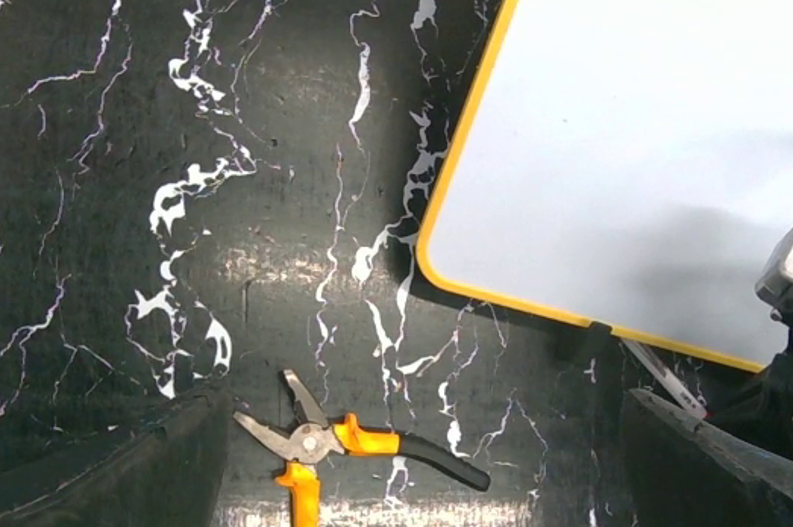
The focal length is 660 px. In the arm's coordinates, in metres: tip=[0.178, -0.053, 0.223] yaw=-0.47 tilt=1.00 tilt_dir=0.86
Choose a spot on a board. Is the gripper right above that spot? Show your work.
Board: pixel (772, 120)
Where the gripper would land: (289, 384)
Gap right in the image ≈ 0.235 m
Gap up in the image ≈ 0.140 m
Image right, in the arm's axes = (cos(yaw), sin(yaw)) = (cos(-0.47), sin(-0.47)) = (0.892, -0.453)
Image up, in the arm's axes = (-sin(yaw), cos(yaw)) = (0.453, 0.892)
Move = gap right × image right + gap up × image up = 0.235 × (0.892, -0.453) + 0.140 × (0.453, 0.892) = (0.273, 0.018) m
Goal = tip + move = (0.178, -0.053) + (0.273, 0.018) = (0.451, -0.035) m
Distance to move = √(0.273² + 0.018²) = 0.274 m
Lined up (within 0.02 m)? 0.274 ≥ 0.02, so no
